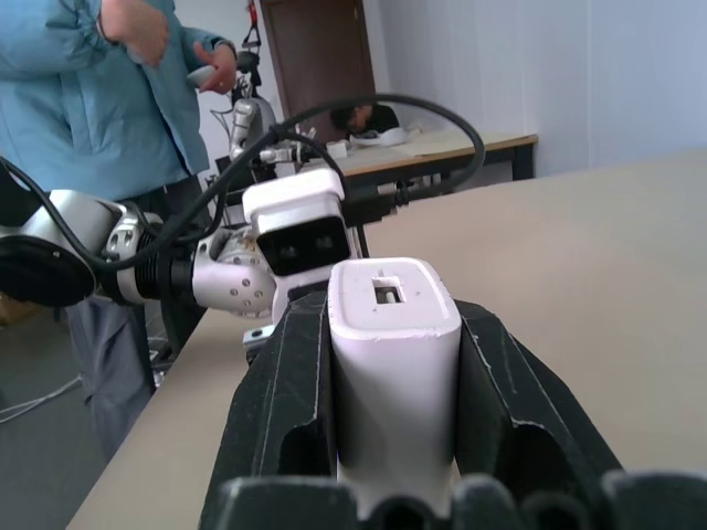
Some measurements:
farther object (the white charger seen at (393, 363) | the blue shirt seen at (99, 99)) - The blue shirt
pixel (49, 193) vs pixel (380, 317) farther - Pixel (49, 193)
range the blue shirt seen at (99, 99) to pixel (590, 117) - 106.8 cm
